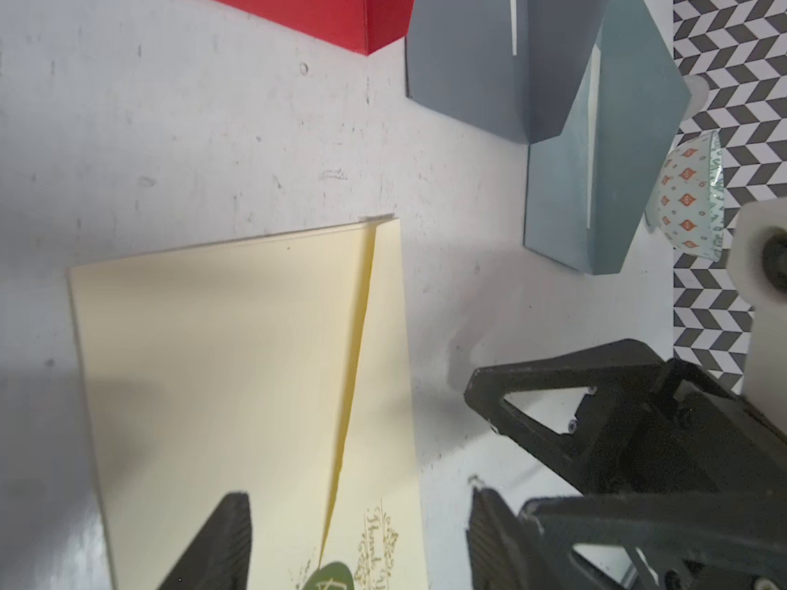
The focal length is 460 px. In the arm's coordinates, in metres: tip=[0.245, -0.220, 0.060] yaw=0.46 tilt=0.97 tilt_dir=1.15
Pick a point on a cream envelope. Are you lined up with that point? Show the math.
Cream envelope: pixel (244, 349)
Spot straight below the gripper: (218, 450)
Offset right in the picture ≈ 0.008 m
Offset up in the picture ≈ 0.024 m
Picture right, in the arm's axes = (cos(yaw), sin(yaw)) = (cos(0.46), sin(0.46)) = (0.896, 0.444)
Picture up, in the arm's axes = (-sin(yaw), cos(yaw)) = (-0.444, 0.896)
Move = offset right × picture right + offset up × picture up = 0.008 × (0.896, 0.444) + 0.024 × (-0.444, 0.896) = (-0.003, 0.025) m
Target = tip + move = (0.245, -0.220) + (-0.003, 0.025) = (0.242, -0.195) m
Length of the move = √((-0.003)² + 0.025²) = 0.025 m
Lined up (within 0.02 m)? 0.025 ≥ 0.02, so no
